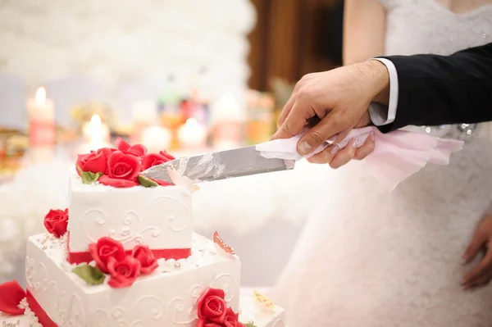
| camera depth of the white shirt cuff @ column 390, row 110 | 37.4 inches |
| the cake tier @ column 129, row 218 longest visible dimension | 6.0 inches |
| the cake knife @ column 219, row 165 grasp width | 1.4 inches |
